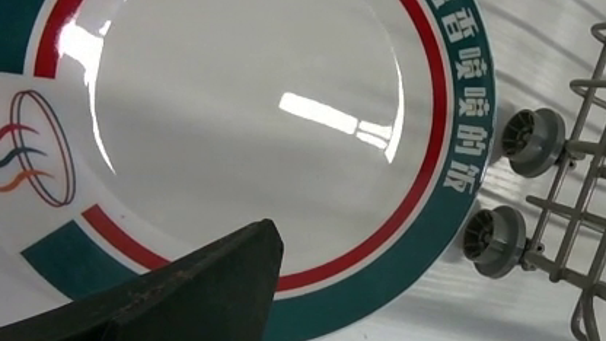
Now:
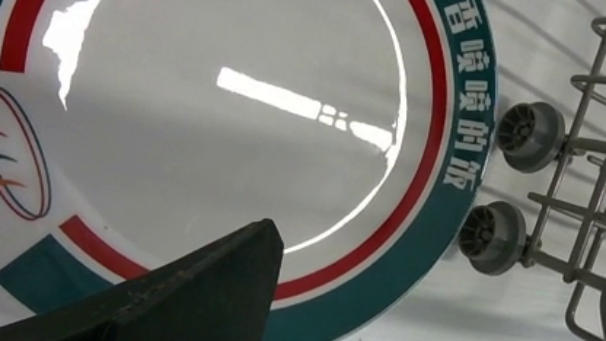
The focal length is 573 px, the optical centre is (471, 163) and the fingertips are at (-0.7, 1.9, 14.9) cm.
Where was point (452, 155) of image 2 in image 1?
[452, 159]
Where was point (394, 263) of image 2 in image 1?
[394, 261]
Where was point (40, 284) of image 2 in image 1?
[63, 265]
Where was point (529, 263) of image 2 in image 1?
[529, 266]
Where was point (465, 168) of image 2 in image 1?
[464, 171]
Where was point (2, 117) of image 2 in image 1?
[34, 116]
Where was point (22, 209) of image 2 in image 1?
[49, 196]
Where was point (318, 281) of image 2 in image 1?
[320, 276]
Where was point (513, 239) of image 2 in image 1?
[512, 242]
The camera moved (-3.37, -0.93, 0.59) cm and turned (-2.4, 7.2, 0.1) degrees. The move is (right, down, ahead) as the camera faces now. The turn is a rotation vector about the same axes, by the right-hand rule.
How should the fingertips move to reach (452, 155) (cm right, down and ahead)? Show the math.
Same point in image 1: (452, 159)
Lens distortion: small
Without the rotation = (452, 159) rotated by (2.4, -7.2, -0.1) degrees = (379, 135)
Shift in x = 379 - 452 = -73 px
Pixels from centre = 379 - 471 = -92 px
Depth = (focal length * move right - pixels from centre * move ahead) / shift = (573 * (-3.37) - (-92) * 0.59) / (-73) = (-1931.01 - (-54.28)) / (-73) = -1876.73 / (-73) = 25.7 cm
Right of the camera = (x - centre x) * depth / focal length = (452 - 471) * 25.7 / 573 = -0.9 cm
Down from the camera = (y - centre y) * depth / focal length = (155 - 163) * 25.7 / 573 = -0.4 cm
From the fingertips = (right, down, depth) - fingertips = (-0.9, -0.4, 25.7) - (-0.7, 1.9, 14.9) = (-0.2, -2.3, 10.8) cm
Is that point where the fingertips would close? no
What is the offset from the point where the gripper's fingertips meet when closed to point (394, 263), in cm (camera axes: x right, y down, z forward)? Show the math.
Same point in image 1: (394, 261)
Lens distortion: small
Without the rotation = (394, 261) rotated by (2.4, -7.2, -0.1) degrees = (320, 239)
Shift in x = 320 - 394 = -74 px
Pixels from centre = 320 - 471 = -151 px
Depth = (focal length * move right - pixels from centre * move ahead) / shift = (573 * (-3.37) - (-151) * 0.59) / (-74) = (-1931.01 - (-89.09)) / (-74) = -1841.92 / (-74) = 24.9 cm
Right of the camera = (x - centre x) * depth / focal length = (394 - 471) * 24.9 / 573 = -3.3 cm
Down from the camera = (y - centre y) * depth / focal length = (263 - 163) * 24.9 / 573 = 4.3 cm
From the fingertips = (right, down, depth) - fingertips = (-3.3, 4.3, 24.9) - (-0.7, 1.9, 14.9) = (-2.6, 2.4, 10.0) cm
Is that point where the fingertips would close? no
